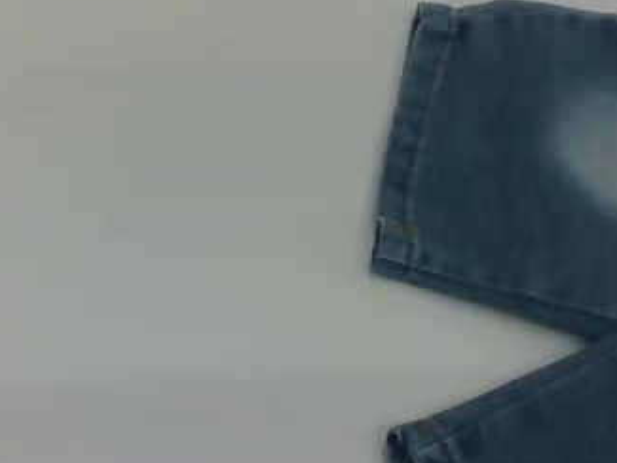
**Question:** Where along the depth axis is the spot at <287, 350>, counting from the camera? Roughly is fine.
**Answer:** 51 cm

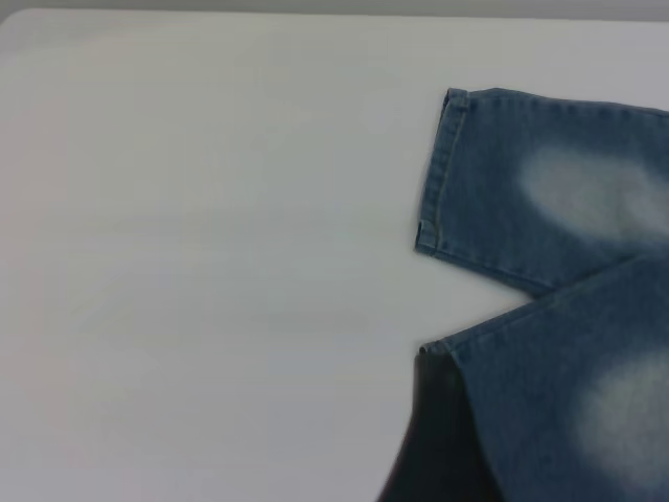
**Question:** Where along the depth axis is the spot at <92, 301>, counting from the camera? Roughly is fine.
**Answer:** 52 cm

